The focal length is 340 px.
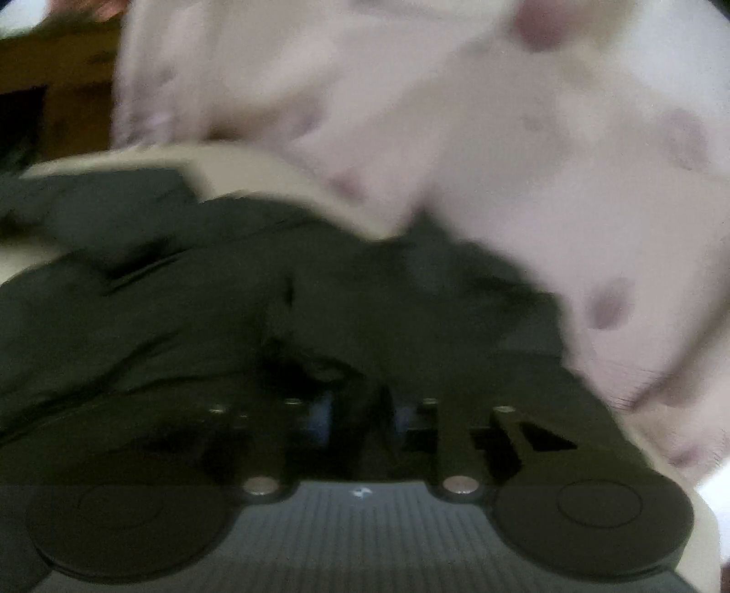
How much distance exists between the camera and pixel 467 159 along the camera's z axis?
351 millimetres

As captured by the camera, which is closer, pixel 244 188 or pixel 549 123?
pixel 549 123

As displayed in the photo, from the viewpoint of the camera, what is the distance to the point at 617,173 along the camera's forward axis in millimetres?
271

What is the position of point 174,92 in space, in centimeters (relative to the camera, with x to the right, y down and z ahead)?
(-46.5, -52.8, 59.2)

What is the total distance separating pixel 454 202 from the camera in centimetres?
38.5

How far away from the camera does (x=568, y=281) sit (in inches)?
13.93

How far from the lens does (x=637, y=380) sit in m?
0.331

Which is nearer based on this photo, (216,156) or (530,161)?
(530,161)

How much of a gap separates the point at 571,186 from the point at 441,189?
6.24 inches

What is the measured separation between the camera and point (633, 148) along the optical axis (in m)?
0.247

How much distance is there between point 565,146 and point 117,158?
1.886ft

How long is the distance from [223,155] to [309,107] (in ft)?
0.532

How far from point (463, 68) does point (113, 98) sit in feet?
2.894

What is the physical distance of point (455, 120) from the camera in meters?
0.343

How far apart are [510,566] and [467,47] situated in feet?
1.533

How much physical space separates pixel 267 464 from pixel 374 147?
1.495ft

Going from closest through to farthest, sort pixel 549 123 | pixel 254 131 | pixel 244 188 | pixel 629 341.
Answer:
pixel 549 123
pixel 629 341
pixel 244 188
pixel 254 131

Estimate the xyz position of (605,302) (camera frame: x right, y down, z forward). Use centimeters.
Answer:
(29.0, -0.9, 33.4)

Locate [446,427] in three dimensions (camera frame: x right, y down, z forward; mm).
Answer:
(20, 29, 78)

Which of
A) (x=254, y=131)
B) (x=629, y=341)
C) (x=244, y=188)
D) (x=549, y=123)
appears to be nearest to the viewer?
(x=549, y=123)

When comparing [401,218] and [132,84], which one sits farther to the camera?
[132,84]

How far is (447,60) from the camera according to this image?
1.085ft

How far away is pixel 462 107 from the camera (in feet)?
1.074
